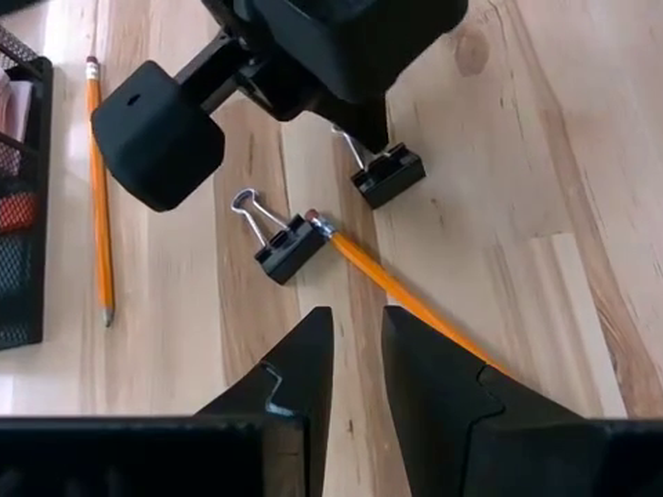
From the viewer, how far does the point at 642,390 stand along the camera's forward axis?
182 millimetres

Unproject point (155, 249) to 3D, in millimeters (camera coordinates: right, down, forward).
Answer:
(-102, 0, 256)

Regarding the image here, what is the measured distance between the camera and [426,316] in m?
0.208

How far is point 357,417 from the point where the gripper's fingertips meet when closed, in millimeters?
112

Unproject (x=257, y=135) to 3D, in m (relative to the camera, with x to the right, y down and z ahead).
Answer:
(-0.043, -0.065, 0.260)

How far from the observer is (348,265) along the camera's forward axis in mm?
226

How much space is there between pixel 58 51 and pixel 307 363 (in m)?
0.356

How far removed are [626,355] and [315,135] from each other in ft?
0.598

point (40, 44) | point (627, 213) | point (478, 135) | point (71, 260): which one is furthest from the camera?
point (40, 44)

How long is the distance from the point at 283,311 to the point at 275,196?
64mm

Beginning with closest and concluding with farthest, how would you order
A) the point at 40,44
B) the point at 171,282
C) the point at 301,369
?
the point at 301,369 → the point at 171,282 → the point at 40,44

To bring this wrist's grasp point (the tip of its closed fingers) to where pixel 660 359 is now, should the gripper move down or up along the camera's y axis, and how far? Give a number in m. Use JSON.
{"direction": "down", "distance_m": 0.026}

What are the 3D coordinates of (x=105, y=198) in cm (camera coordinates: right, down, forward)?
(-14.0, -3.1, 27.4)

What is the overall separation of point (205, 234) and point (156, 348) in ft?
0.222

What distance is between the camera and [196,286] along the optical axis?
24.3 cm

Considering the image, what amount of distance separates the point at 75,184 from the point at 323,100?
0.198 metres

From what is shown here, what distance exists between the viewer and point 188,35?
0.295 meters

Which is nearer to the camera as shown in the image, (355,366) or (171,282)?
(355,366)

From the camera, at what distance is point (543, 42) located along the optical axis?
0.233 metres

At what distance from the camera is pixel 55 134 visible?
0.301 meters

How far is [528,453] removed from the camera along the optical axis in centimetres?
4.6

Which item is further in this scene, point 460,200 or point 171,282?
point 171,282

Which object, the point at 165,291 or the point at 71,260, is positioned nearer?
the point at 165,291

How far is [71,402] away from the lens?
9.55 inches

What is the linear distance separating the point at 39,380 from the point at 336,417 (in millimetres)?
176

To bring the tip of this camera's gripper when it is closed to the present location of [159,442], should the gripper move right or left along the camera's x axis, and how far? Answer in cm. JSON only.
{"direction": "left", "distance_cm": 2.2}

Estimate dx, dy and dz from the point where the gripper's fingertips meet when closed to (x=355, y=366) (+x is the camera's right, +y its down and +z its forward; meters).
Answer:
(0.003, 0.036, 0.102)
